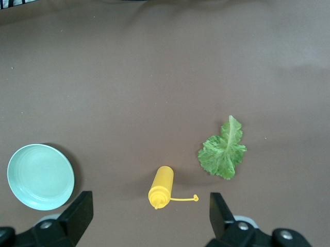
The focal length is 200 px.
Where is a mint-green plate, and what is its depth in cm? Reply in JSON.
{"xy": [40, 177], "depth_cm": 58.1}
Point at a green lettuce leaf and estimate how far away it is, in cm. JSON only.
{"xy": [222, 152], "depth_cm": 52.1}
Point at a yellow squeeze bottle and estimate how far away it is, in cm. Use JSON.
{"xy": [162, 186], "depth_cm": 42.4}
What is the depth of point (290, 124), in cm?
51.5
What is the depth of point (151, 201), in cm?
41.4
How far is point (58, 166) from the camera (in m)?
0.57
